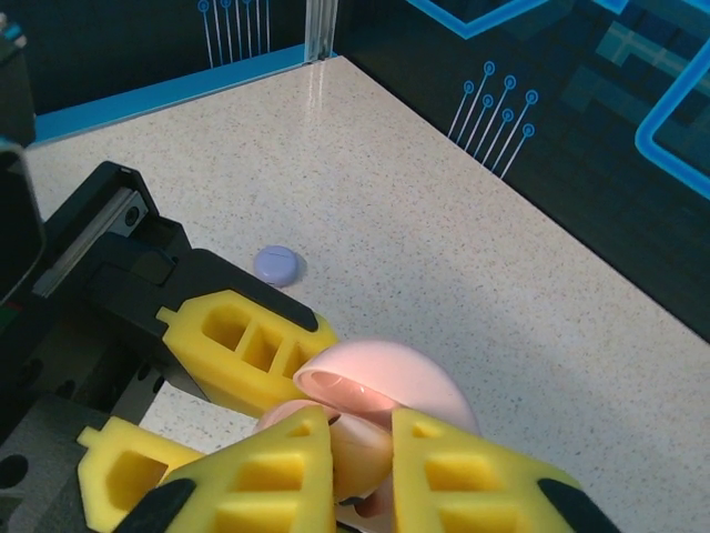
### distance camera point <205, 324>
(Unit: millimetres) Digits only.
107

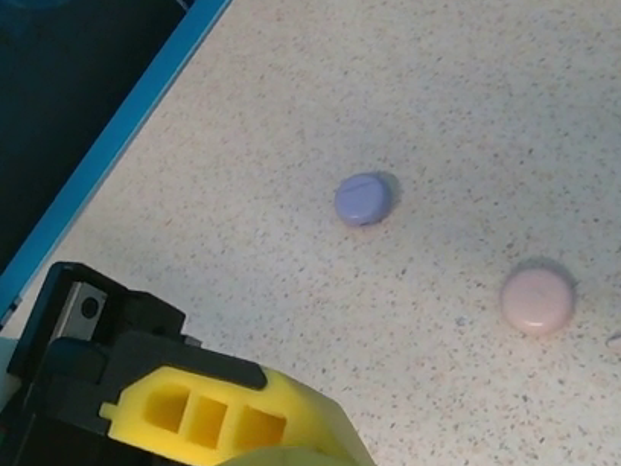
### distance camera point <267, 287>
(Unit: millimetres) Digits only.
549

